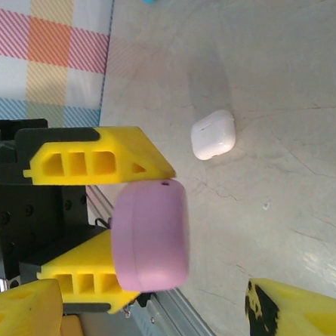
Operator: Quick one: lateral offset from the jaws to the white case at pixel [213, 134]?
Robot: right 6.4 centimetres
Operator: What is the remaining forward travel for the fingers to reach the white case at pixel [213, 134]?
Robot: 22.8 centimetres
